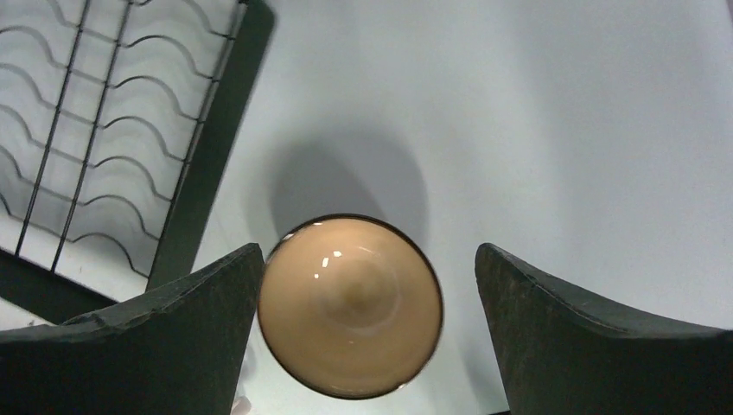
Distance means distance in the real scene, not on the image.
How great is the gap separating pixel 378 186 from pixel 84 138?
0.852 ft

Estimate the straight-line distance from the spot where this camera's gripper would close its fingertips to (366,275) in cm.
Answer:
15.7

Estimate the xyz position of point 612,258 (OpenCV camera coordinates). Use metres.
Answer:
(0.192, 0.040, 0.291)

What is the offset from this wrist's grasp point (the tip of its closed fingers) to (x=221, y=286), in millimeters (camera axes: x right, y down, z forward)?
(-43, 5, -40)

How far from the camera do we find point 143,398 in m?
0.073

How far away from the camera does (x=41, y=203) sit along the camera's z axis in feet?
1.085

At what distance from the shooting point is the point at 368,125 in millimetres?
309

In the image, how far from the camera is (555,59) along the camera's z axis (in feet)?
0.944

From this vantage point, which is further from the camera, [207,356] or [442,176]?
[442,176]

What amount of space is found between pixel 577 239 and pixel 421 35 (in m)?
0.206

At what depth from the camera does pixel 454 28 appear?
29.6 centimetres

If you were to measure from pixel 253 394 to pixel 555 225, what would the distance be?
30.1 centimetres

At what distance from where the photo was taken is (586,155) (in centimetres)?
28.9

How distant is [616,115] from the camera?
0.284 metres

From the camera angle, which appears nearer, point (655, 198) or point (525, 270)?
point (525, 270)

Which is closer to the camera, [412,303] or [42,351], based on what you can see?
[42,351]

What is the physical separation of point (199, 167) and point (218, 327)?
8.93 inches

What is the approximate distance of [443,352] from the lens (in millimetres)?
313

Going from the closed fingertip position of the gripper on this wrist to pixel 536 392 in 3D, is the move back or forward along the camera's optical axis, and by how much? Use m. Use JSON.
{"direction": "back", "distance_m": 0.055}

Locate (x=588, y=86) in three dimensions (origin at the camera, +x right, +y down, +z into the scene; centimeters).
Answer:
(16.9, -9.4, 28.6)

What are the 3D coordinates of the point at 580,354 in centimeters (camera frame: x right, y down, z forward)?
(4.2, 2.9, 7.4)

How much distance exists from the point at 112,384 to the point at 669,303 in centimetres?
36.1

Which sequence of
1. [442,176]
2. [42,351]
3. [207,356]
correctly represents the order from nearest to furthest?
[42,351] → [207,356] → [442,176]

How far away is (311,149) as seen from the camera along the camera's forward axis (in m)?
0.317

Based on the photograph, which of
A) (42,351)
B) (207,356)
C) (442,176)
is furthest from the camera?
(442,176)

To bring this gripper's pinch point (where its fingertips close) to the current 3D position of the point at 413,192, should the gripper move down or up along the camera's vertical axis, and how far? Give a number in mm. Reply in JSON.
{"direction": "up", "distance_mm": 31}

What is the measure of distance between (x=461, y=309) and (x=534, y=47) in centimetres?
21.7
